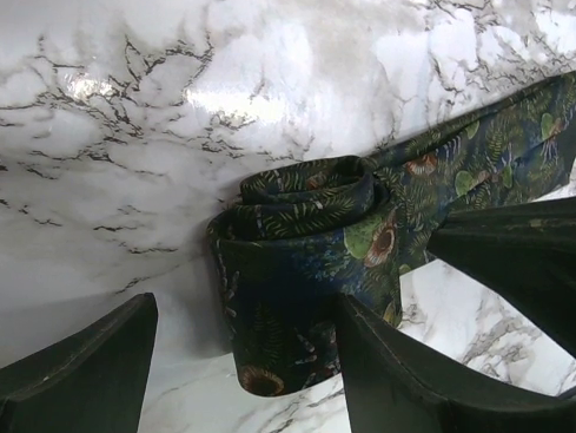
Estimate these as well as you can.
When you look at this picture and think about how far things are from the camera, which would you say is nearer, the point at (529, 419) or the point at (171, 256)? Reply in plain English.
In this photo, of the point at (529, 419) and the point at (171, 256), the one closer to the camera is the point at (529, 419).
Depth of the point at (408, 391) from the viewer? Reply in plain English.
The distance between the lens and the point at (408, 391) is 0.075 m.
Please tell me the depth of the point at (150, 245) as seen from the camera. Reply in plain English.
Measured from the camera, the point at (150, 245) is 0.154 m away.
How far does the point at (243, 338) lie from the point of view of this shot? Reply in plain English.
The z-distance from the camera to the point at (243, 338) is 0.153 m.
What's the camera depth reading for the point at (38, 137)? Reply in plain English.
The point at (38, 137) lies at roughly 0.128 m from the camera.
